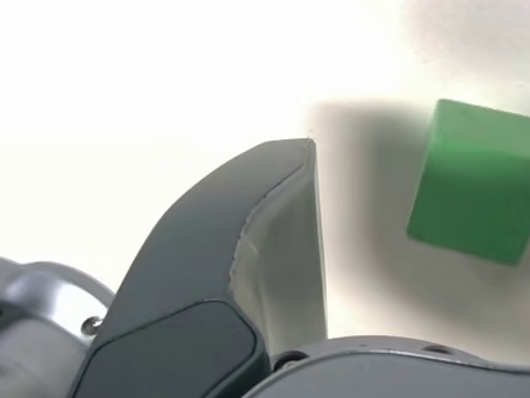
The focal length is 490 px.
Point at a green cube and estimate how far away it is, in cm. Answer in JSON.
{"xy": [492, 163], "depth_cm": 15.2}
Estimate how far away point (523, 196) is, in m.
0.154
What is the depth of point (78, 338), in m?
0.286
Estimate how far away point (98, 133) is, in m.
0.241
